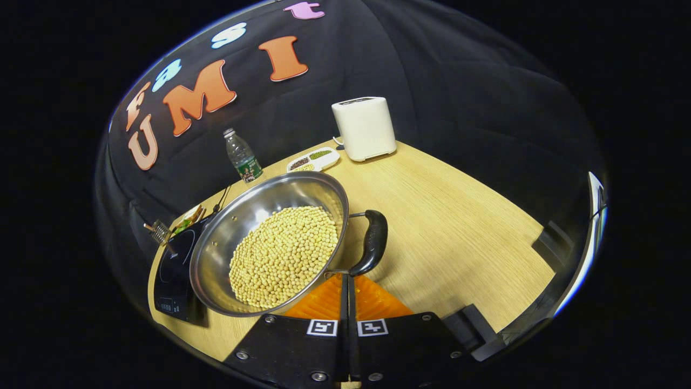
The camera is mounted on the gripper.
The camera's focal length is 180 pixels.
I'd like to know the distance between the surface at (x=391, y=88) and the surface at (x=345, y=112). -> 528 mm.
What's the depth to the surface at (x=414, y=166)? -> 337 mm.
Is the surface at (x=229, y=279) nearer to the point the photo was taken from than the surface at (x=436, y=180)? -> Yep.
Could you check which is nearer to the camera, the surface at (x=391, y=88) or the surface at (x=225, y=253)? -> The surface at (x=225, y=253).
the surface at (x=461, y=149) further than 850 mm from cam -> Nope.
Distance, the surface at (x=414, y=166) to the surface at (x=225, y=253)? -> 414 mm.
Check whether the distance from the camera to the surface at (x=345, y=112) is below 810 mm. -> Yep.
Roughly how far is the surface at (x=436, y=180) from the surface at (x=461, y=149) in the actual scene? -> 520 mm.
